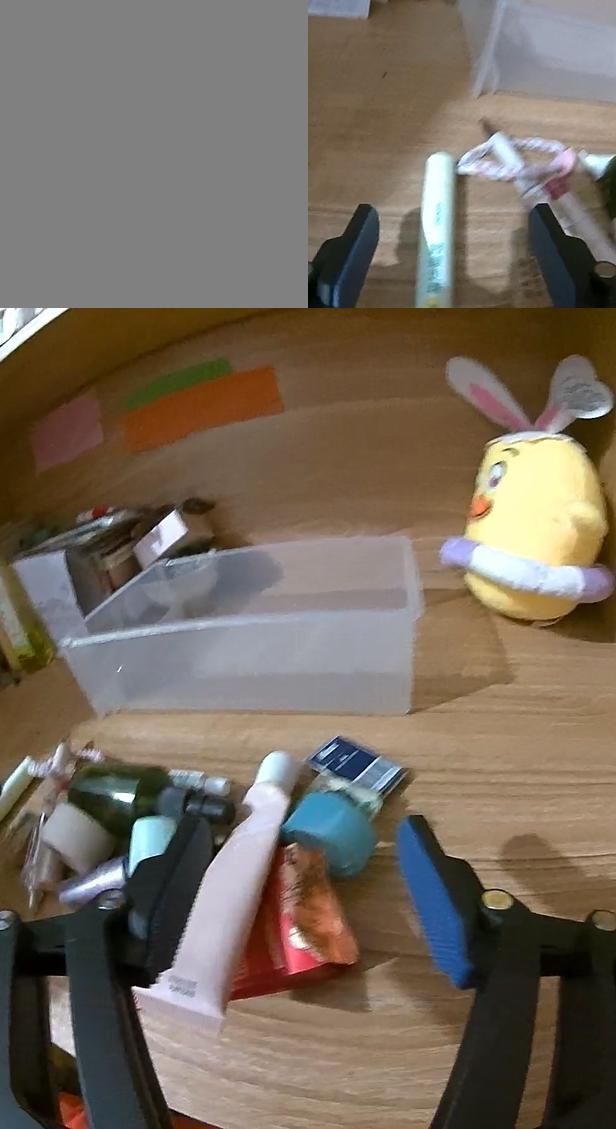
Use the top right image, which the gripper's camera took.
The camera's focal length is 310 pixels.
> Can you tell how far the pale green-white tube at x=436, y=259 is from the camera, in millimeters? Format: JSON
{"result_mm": 128}
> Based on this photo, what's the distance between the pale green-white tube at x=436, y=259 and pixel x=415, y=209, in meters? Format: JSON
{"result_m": 0.036}
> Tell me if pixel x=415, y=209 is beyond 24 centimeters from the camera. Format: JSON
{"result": false}
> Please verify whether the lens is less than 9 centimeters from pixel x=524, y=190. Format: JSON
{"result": false}
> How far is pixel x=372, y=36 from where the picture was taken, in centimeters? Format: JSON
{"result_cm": 25.1}
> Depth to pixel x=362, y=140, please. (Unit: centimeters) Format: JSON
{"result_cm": 17.8}
